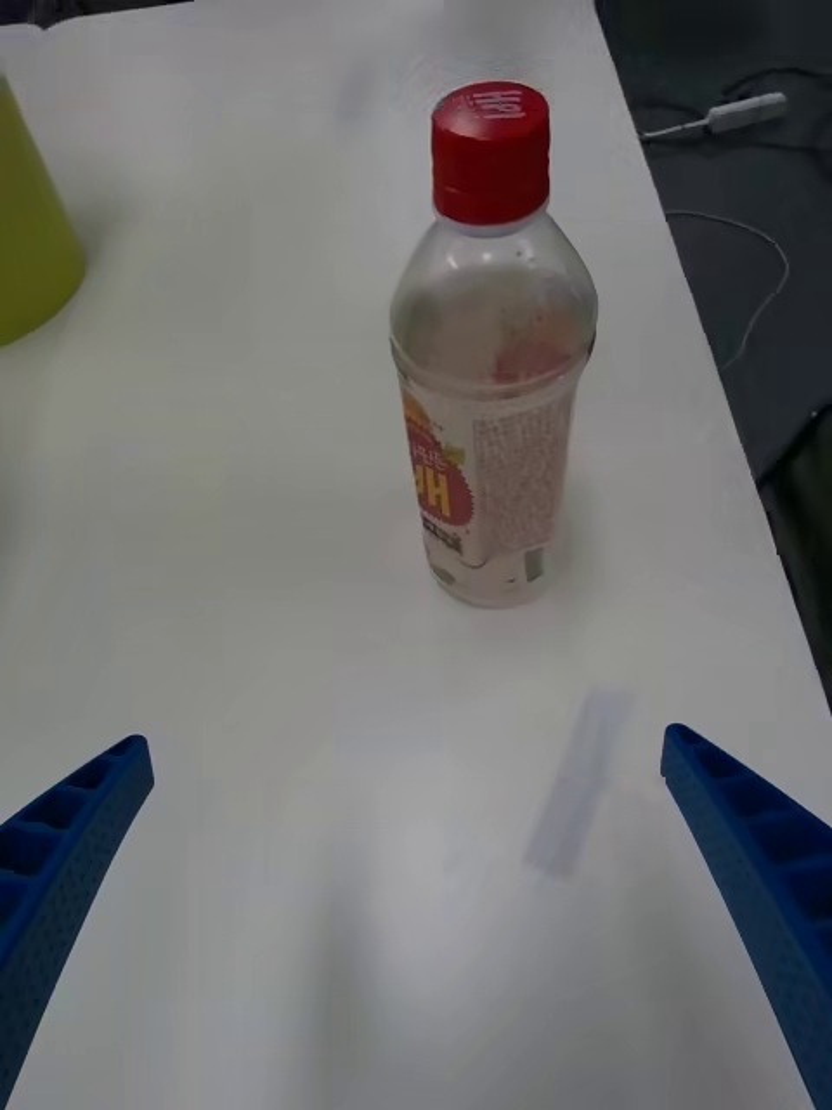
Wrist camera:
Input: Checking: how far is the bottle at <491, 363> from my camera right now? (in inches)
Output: approx. 8.0 in
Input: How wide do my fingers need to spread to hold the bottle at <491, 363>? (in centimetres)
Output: approx. 6.4 cm
